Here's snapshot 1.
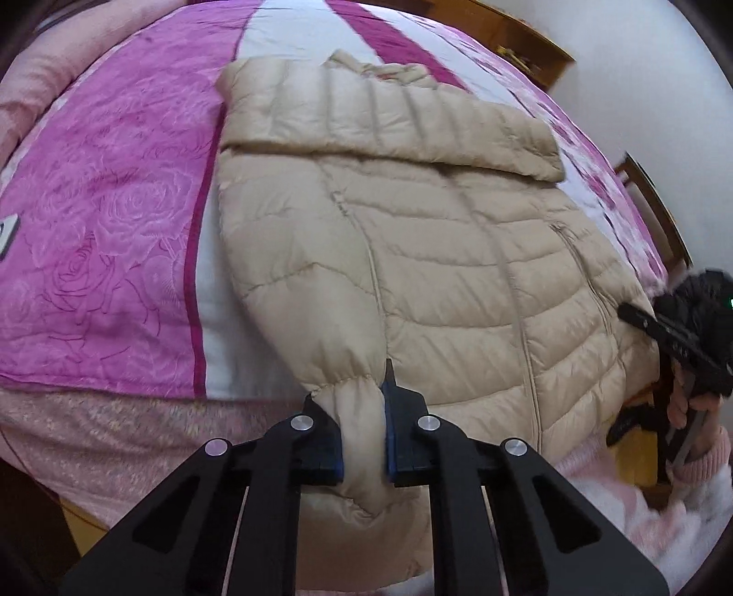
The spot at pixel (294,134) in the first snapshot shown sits 7.8 inches from the camera.
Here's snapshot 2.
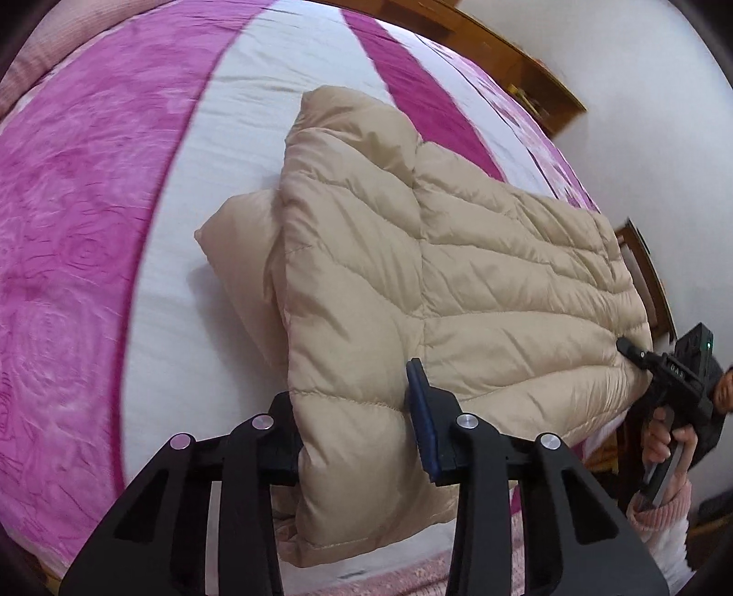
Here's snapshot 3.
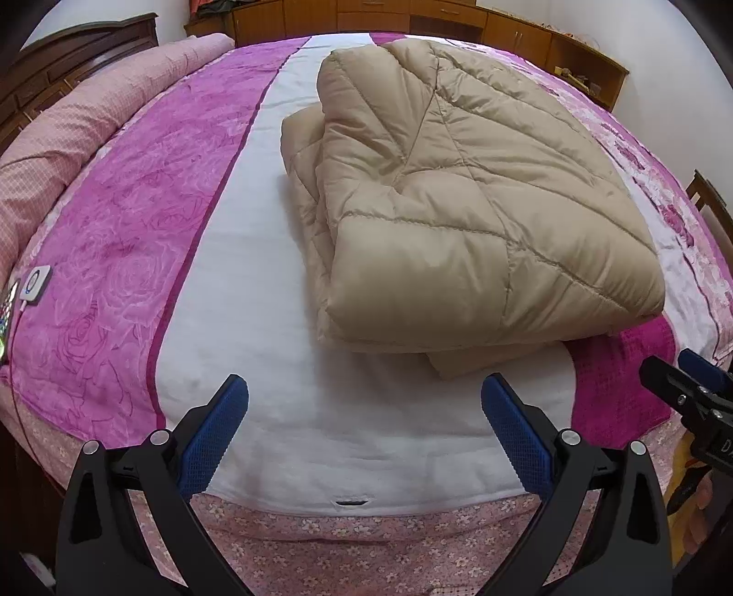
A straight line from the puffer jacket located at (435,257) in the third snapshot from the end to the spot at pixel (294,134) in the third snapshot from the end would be 5.9 inches long.
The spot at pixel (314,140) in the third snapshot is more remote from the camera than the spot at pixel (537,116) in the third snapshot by 2.6 inches.
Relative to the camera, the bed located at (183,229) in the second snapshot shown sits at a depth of 6.6 inches.
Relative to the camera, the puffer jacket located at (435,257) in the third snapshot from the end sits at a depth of 7.8 inches.
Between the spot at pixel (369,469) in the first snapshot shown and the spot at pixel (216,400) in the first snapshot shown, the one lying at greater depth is the spot at pixel (216,400) in the first snapshot shown.
